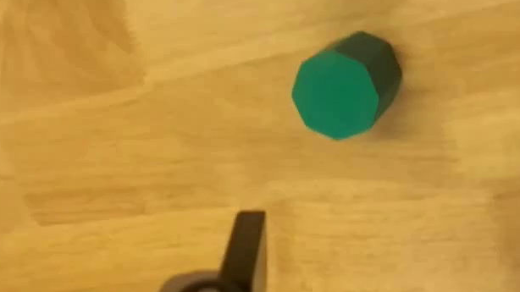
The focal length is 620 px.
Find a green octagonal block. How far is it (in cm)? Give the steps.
Location: (336, 93)
Edge pixels: (298, 110), (400, 64)
Apparent size = √((400 − 298)² + (110 − 64)²) = 112 px
Real size ≈ 5.1 cm
Depth = focal length × real size / apparent size = 620 × 5.1 / 112 = 28.2 cm
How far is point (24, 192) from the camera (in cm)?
40.9
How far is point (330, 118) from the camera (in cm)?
26.4
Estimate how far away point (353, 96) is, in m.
0.256
